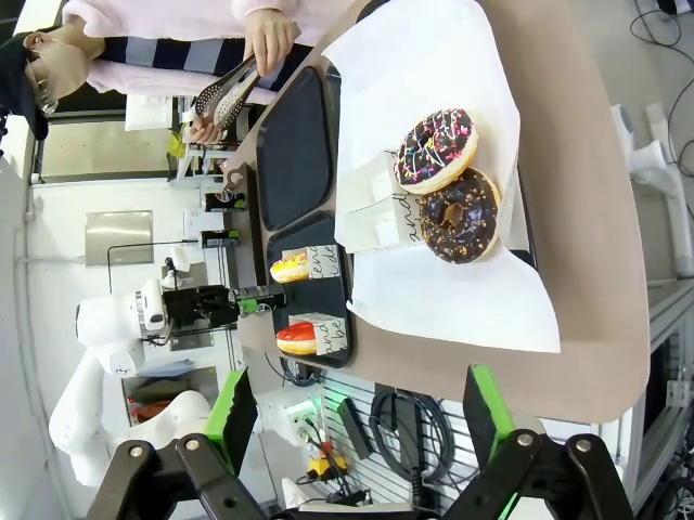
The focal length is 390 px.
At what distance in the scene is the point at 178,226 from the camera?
3856mm

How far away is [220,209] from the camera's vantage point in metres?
1.003

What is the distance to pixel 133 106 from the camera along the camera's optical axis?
257.7cm

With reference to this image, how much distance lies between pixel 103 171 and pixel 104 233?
674 millimetres

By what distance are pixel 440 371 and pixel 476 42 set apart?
14.13 inches

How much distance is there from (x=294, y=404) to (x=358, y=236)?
0.757 metres

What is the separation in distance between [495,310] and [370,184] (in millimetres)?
209

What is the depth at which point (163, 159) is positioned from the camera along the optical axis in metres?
3.822

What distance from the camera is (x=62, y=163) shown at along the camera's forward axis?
10.484ft

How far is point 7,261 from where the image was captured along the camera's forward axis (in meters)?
2.489

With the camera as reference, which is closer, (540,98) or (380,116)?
(540,98)

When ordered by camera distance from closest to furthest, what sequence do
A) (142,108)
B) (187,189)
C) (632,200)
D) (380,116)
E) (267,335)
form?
(632,200), (380,116), (267,335), (142,108), (187,189)

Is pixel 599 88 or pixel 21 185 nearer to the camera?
pixel 599 88

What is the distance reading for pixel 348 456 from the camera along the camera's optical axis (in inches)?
37.96

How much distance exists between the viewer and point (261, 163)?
90.9 centimetres

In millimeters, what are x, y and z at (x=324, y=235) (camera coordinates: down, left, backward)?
(-54, 39, -661)

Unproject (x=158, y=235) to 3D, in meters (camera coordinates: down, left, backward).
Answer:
(-0.332, 1.952, -3.735)

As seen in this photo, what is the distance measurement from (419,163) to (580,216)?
15.2 cm

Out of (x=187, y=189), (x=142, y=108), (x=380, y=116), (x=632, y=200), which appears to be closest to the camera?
(x=632, y=200)

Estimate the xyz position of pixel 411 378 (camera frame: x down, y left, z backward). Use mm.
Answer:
(144, -83, -493)

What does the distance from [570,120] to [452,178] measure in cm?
11.9

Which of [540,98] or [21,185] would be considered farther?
[21,185]

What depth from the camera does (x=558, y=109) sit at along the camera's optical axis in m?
0.284
